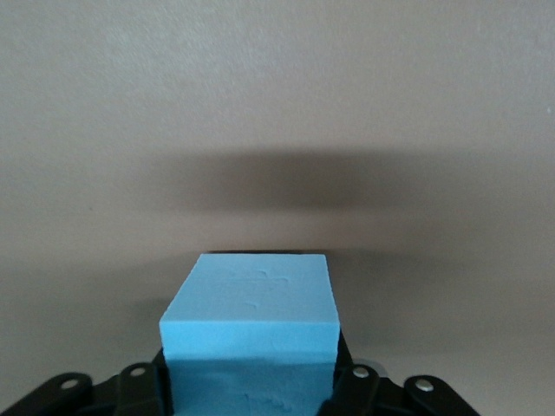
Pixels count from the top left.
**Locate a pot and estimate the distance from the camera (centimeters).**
This image doesn't seem to have a pot in it.

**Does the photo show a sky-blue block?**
Yes.

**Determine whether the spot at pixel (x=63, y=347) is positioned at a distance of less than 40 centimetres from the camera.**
Yes.

